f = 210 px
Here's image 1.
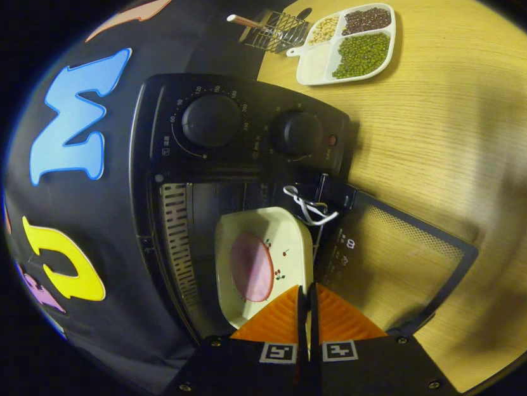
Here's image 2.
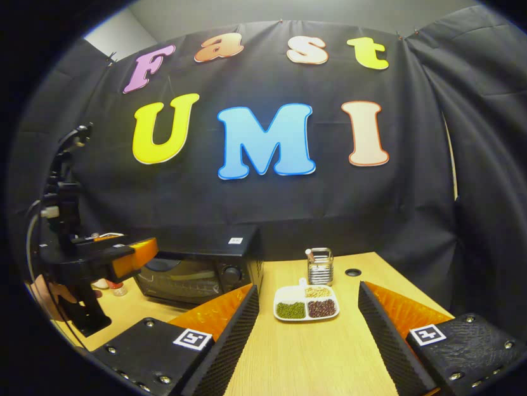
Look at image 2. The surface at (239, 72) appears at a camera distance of 70 cm.
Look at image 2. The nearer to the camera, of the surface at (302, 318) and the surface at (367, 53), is the surface at (302, 318).
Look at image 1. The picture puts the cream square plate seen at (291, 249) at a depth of 15 cm.
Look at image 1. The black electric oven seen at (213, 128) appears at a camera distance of 11 cm.
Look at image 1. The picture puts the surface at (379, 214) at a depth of 12 cm.
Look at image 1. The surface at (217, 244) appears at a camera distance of 22 cm.
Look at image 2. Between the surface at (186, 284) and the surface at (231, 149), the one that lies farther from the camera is the surface at (231, 149).
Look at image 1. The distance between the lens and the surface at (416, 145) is 12 cm.
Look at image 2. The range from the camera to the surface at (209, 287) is 40 cm.
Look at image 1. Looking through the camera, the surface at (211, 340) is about 7 cm away.
